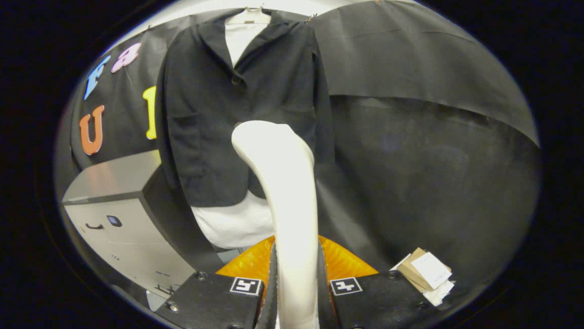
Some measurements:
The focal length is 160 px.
the spot at pixel (x=187, y=190) to the jacket at (x=209, y=113) dist - 7.1 in.
the spot at pixel (x=187, y=190) camera range - 11.2 in.
estimated 3D distance, the spot at pixel (x=380, y=129) to the spot at pixel (x=226, y=98) - 18.8 in.
the spot at pixel (x=409, y=194) depth estimate - 16.7 in.
viewer distance to the jacket at (x=209, y=113) - 10.1 in.
the spot at pixel (x=380, y=129) z-depth - 19.3 in.
the spot at pixel (x=231, y=275) to the spot at pixel (x=237, y=76) straight line - 12.6 in.
closest between the spot at pixel (x=231, y=275) and the spot at pixel (x=226, y=98) - The spot at pixel (x=231, y=275).
